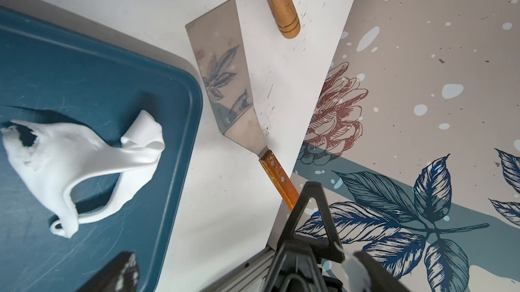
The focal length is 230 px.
Seen from the gripper's frame, the fingertips reach the metal spatula by moving three centimetres to the left, seven centimetres up and twenty centimetres forward.
The move that takes the tool tip to the blue tray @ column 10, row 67, in its own frame, is thirteen centimetres to the left, six centimetres up and seven centimetres forward.
